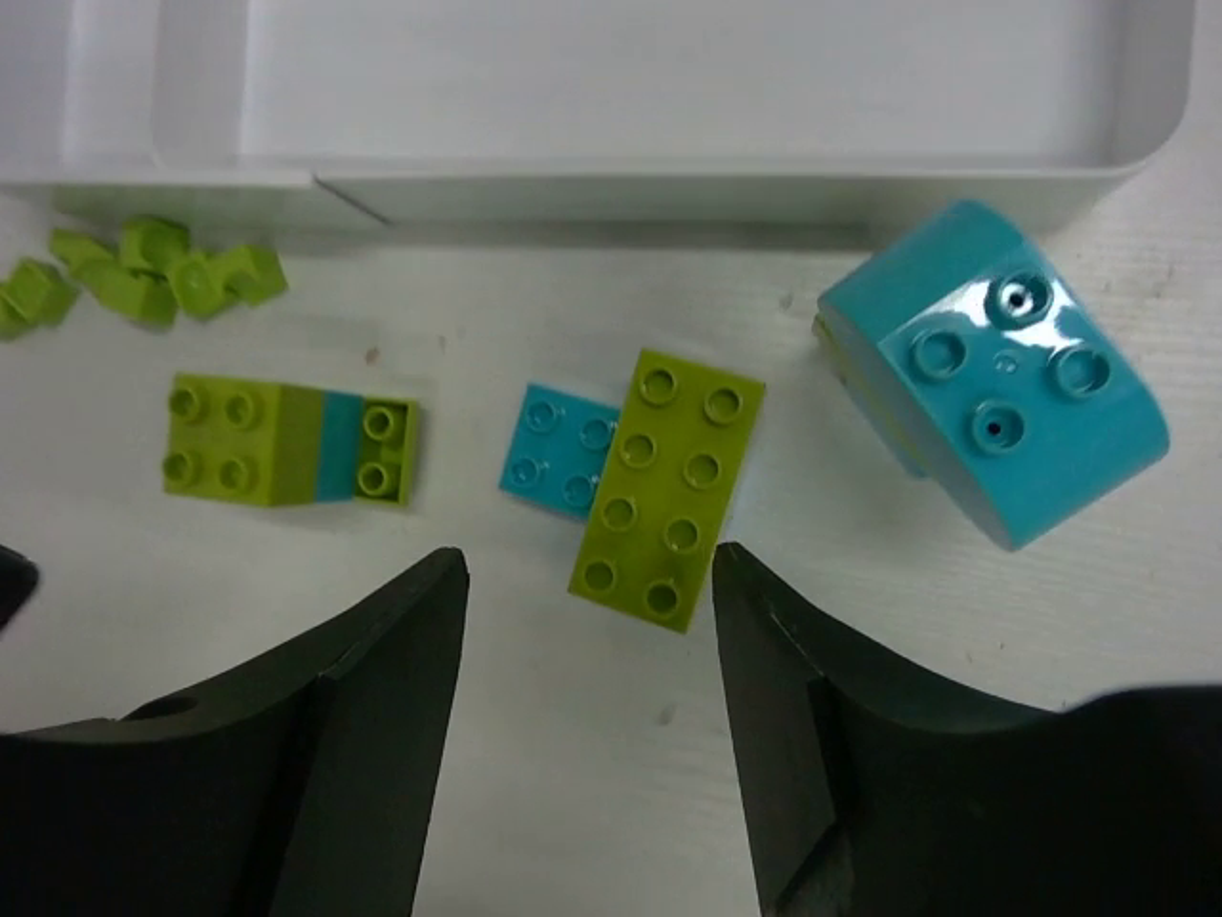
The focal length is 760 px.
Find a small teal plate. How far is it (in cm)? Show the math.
Position in the image: (560, 446)
Endpoints: (542, 506), (574, 396)
Apparent size = sqrt((574 - 542)**2 + (506 - 396)**2) = 115 px
Real size ~ 3.2 cm
Distance = focal length * real size / apparent size = 760 * 3.2 / 115 = 21.1 cm
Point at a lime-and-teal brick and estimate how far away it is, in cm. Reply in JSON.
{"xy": [287, 444], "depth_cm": 18.9}
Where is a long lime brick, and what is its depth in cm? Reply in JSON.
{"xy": [659, 488], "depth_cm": 18.1}
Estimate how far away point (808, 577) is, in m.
0.21
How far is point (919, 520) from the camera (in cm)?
20.5
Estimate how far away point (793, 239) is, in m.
0.21
